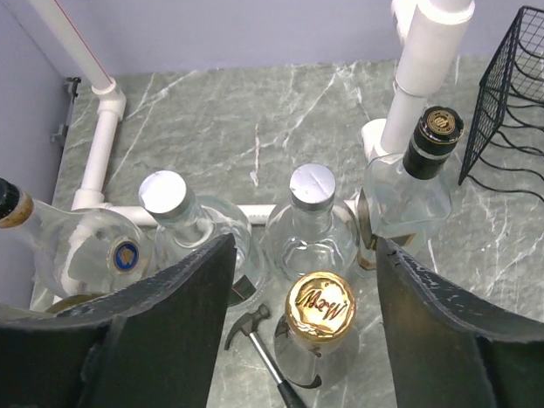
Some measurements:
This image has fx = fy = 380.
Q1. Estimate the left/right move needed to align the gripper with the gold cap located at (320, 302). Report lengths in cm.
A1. Right: 0.6 centimetres.

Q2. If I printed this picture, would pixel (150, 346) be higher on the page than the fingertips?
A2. No.

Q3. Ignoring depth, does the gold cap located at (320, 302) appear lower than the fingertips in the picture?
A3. Yes.

